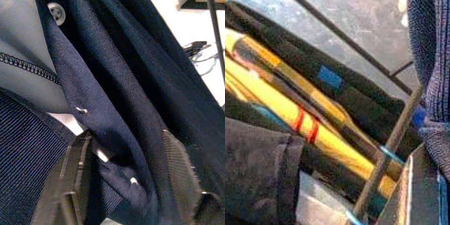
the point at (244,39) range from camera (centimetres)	74
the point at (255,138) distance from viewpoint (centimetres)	60
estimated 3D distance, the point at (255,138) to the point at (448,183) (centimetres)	53
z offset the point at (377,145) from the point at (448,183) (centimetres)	68
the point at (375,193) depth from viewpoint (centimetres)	63
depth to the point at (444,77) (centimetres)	8
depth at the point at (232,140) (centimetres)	60
